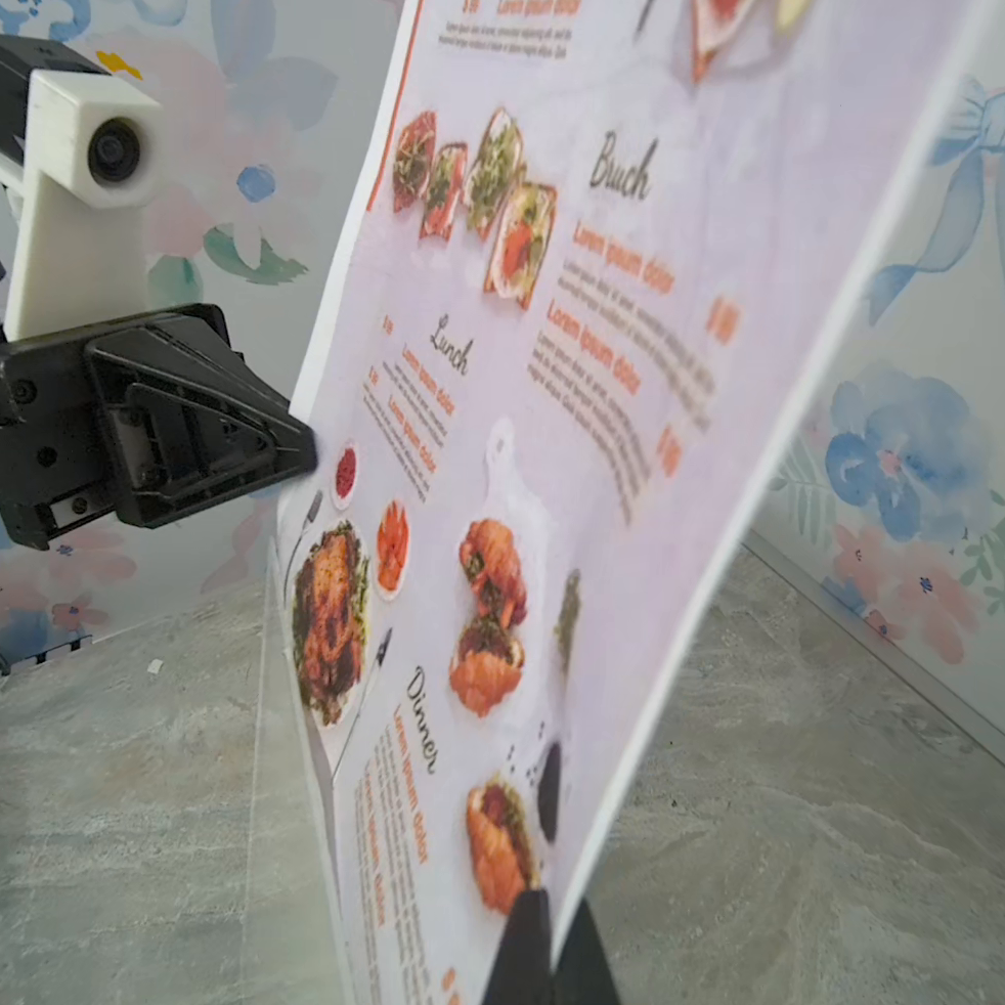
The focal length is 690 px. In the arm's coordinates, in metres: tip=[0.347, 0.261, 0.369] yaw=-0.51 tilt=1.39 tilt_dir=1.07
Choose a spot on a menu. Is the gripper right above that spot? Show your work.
Menu: at (665, 98)
Spot straight below the gripper: (577, 928)
Gap right in the picture ≈ 0.014 m
Gap up in the picture ≈ 0.065 m
Picture right, in the arm's axes = (cos(yaw), sin(yaw)) = (cos(-0.51), sin(-0.51)) = (0.873, -0.488)
Picture up, in the arm's axes = (-sin(yaw), cos(yaw)) = (0.488, 0.873)
Move = gap right × picture right + gap up × picture up = 0.014 × (0.873, -0.488) + 0.065 × (0.488, 0.873) = (0.044, 0.050) m
Target = tip + move = (0.347, 0.261) + (0.044, 0.050) = (0.391, 0.311) m
Length of the move = √(0.044² + 0.050²) = 0.067 m
Lined up (within 0.02 m)? 0.067 ≥ 0.02, so no
